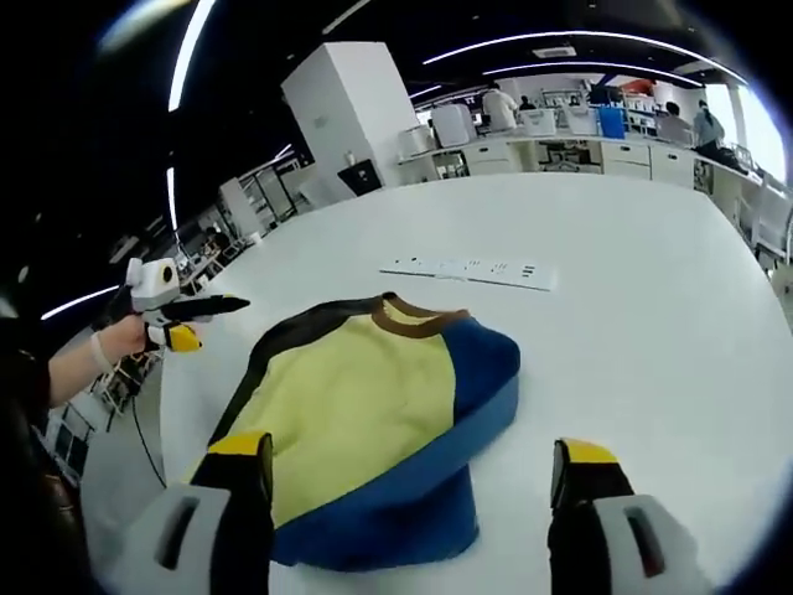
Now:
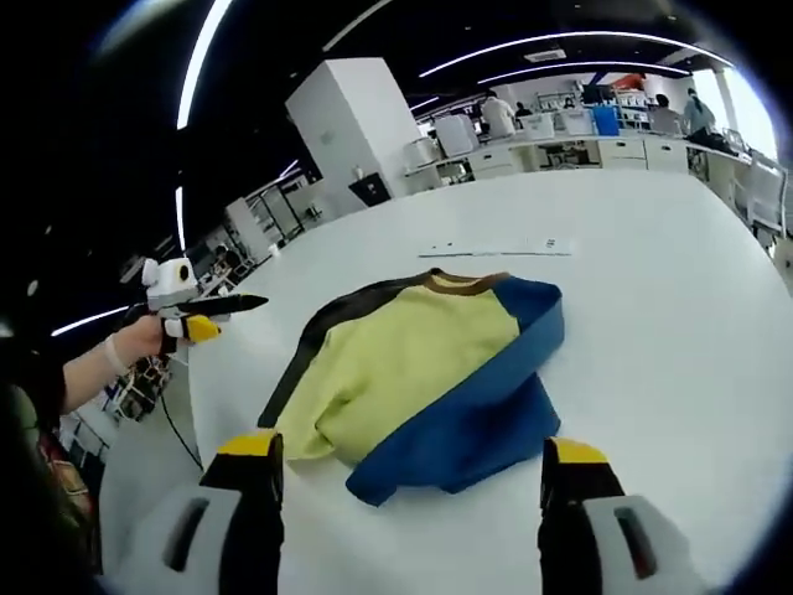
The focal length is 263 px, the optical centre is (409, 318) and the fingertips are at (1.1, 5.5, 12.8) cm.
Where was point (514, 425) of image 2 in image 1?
[430, 527]
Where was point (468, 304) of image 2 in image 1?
[412, 349]
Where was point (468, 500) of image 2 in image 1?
[385, 587]
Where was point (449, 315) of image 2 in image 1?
[388, 360]
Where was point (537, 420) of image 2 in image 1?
[454, 524]
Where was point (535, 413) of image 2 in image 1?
[455, 515]
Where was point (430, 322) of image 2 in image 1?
[370, 366]
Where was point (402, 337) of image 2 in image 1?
[337, 381]
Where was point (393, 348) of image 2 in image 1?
[326, 394]
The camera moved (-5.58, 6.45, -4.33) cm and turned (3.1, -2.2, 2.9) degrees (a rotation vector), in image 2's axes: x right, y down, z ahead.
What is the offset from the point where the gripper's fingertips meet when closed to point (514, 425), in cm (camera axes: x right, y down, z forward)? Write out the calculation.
In image 1: (430, 527)
Lens distortion: too large to triangulate
Depth by eye ≈ 16.7 cm
Right of the camera ≈ 7.6 cm
Down from the camera ≈ 7.7 cm
From the fingertips = (right, down, depth) - fingertips = (7.6, 7.7, 16.7) - (1.1, 5.5, 12.8) = (6.5, 2.2, 3.9) cm
Is that point where the fingertips would close? no
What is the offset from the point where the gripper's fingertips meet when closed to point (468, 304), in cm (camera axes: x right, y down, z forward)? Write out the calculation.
In image 1: (412, 349)
Lens distortion: small
Without the rotation = (412, 349) rotated by (-3.1, 2.2, -2.9) degrees = (424, 363)
Disparity in y = 363 - 304 = 59 px
Pixels from centre = 363 - 318 = 45 px
Depth = (focal length * move down - pixels from centre * move ahead) / disparity = (263 * 6.45 - 45 * (-4.33)) / 59 = (1696.35 - (-194.85)) / 59 = 1891.2 / 59 = 32.1 cm
Right of the camera ≈ 7.5 cm
Down from the camera ≈ -1.8 cm
From the fingertips = (right, down, depth) - fingertips = (7.5, -1.8, 32.1) - (1.1, 5.5, 12.8) = (6.4, -7.3, 19.3) cm
Is that point where the fingertips would close? no
